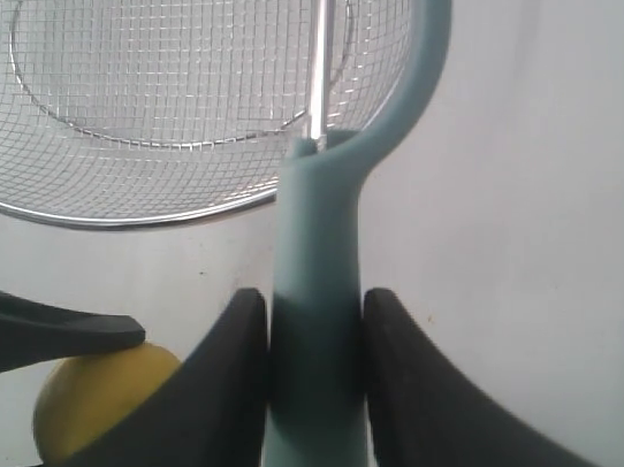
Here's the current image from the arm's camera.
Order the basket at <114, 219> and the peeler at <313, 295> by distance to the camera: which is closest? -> The peeler is in front.
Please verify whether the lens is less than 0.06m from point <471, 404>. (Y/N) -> N.
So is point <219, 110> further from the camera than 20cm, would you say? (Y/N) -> Y.
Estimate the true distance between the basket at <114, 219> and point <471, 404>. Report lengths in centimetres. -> Straight line: 20.9cm.
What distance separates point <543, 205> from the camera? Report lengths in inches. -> About 10.4in.
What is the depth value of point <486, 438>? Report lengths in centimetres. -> About 7.0cm.
